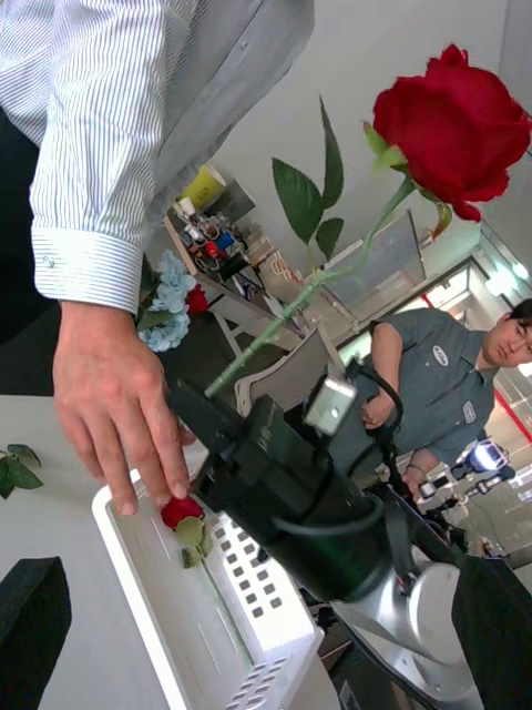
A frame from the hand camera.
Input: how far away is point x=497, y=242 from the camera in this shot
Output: 4.747 m
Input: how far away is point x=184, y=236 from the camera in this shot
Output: 2.054 m
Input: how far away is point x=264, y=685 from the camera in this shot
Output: 0.634 m
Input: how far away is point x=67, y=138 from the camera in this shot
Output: 0.351 m
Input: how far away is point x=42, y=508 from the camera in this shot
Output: 0.574 m
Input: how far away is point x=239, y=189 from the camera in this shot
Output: 2.530 m
